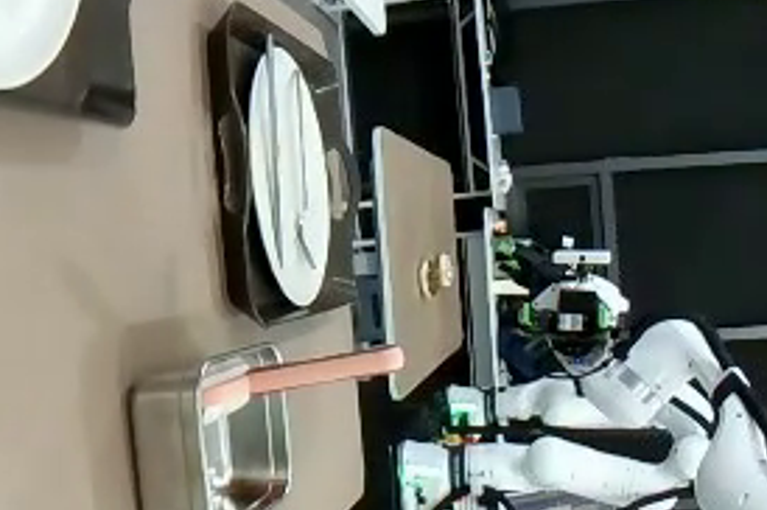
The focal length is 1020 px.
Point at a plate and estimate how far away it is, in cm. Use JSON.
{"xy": [286, 147], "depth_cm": 98.3}
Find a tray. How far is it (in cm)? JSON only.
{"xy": [236, 40], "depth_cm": 85.8}
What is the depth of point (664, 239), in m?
4.378
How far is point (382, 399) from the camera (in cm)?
222.1
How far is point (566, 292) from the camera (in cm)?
131.4
